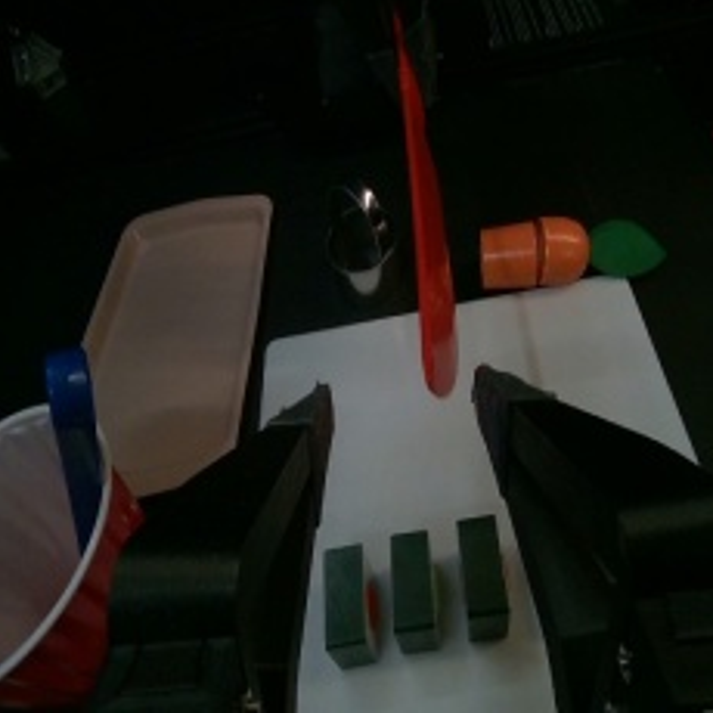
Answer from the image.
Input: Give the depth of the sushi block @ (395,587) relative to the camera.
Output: 22.6 cm
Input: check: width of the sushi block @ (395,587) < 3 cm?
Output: Yep
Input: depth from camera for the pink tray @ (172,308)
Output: 39.2 cm
